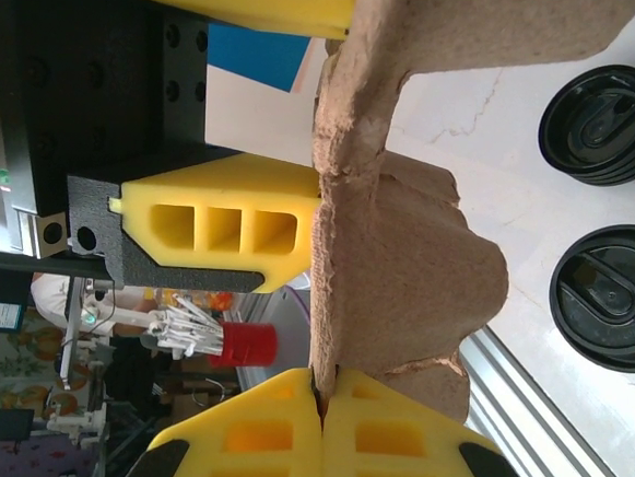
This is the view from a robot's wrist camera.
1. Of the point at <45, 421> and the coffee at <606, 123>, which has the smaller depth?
coffee at <606, 123>
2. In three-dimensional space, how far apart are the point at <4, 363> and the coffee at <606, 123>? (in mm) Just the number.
3780
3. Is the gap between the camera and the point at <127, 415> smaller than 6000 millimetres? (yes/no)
yes
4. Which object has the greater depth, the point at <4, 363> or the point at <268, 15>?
point at <4, 363>
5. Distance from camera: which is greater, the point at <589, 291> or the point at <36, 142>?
point at <589, 291>
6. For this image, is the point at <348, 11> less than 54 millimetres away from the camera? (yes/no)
no
